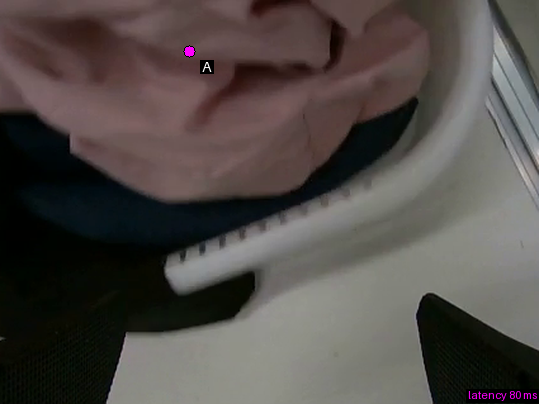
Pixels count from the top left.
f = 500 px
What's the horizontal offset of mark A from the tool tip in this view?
Left: 1.4 inches
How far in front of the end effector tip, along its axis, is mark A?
Roughly 4.1 inches
